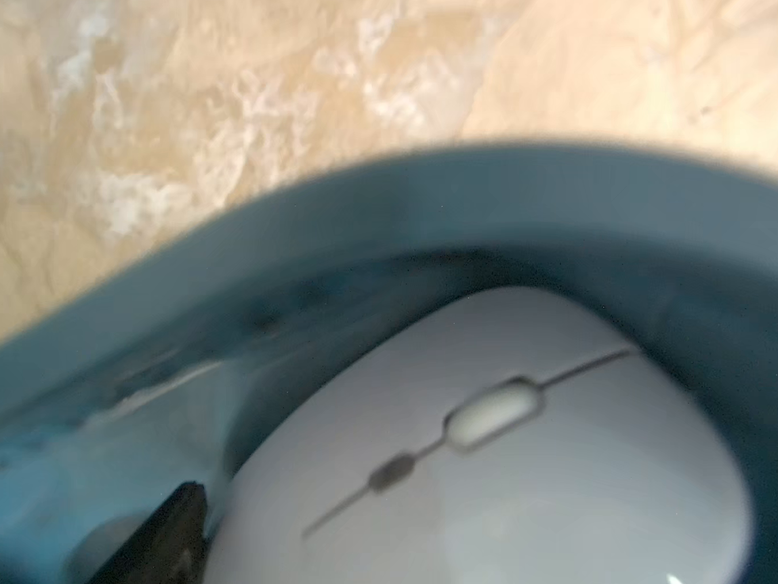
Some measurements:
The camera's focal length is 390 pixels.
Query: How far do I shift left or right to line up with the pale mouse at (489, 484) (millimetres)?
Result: Right 21 mm.
